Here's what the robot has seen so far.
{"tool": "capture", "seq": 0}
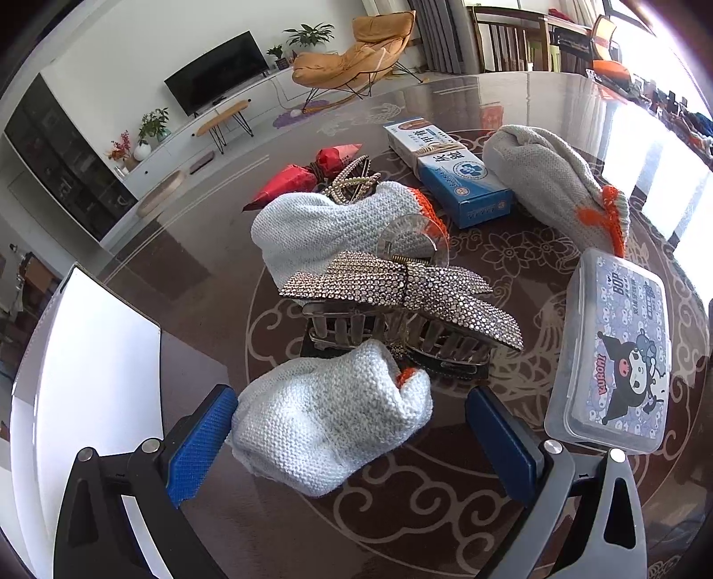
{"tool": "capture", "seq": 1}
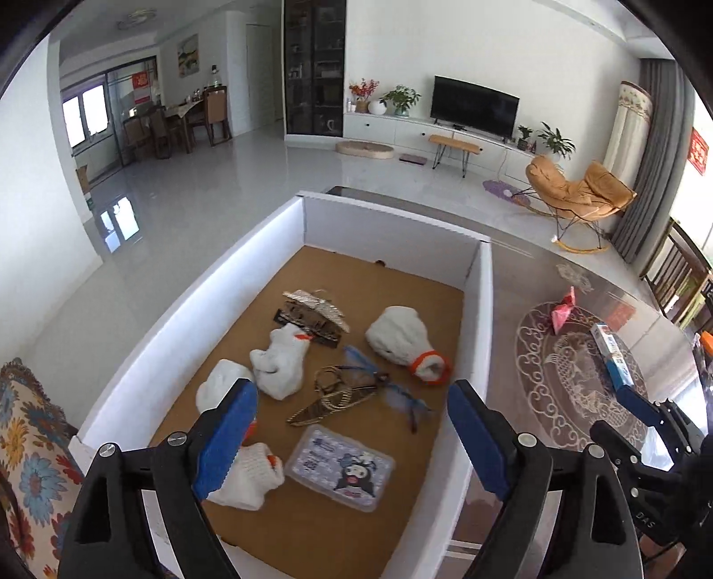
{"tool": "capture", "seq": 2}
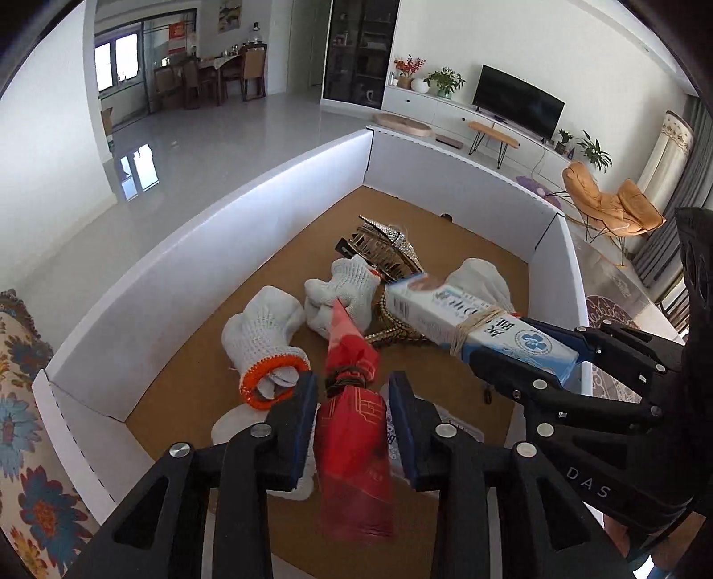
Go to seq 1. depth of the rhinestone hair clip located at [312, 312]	32.9cm
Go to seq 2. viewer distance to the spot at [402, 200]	39.5cm
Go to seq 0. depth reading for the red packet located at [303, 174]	19.9cm
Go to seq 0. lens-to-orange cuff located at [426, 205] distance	12.6cm
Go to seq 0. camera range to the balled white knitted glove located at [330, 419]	8.0cm
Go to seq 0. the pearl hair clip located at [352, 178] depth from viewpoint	16.9cm
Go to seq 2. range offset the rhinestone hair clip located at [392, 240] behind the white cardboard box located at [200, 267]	6.1cm
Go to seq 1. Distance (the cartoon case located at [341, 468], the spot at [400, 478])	6.5cm
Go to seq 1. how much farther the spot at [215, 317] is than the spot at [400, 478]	8.2cm
